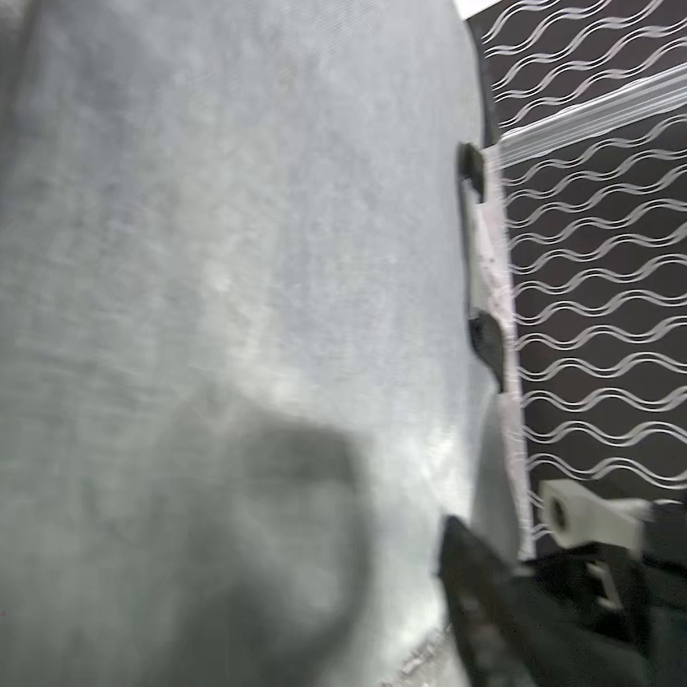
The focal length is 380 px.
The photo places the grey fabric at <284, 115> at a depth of 0.091 m.
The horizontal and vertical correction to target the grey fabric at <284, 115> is 0.002 m to the left and 0.090 m up.
